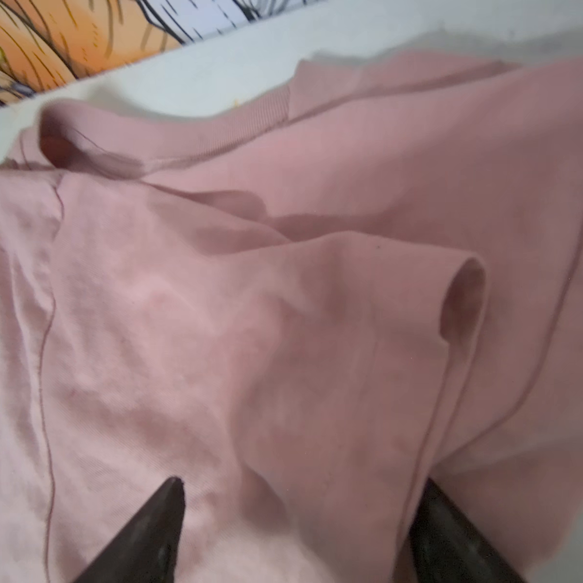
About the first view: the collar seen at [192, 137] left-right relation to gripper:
Left.
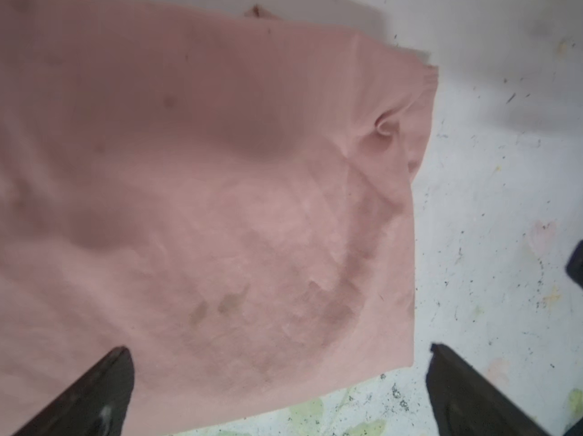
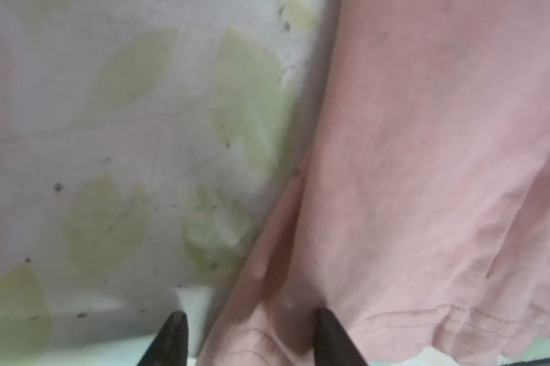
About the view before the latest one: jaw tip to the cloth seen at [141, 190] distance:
0.086 m.
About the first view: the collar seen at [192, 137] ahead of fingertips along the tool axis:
0.101 m.
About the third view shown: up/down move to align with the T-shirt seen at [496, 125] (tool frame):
Up by 0.053 m.
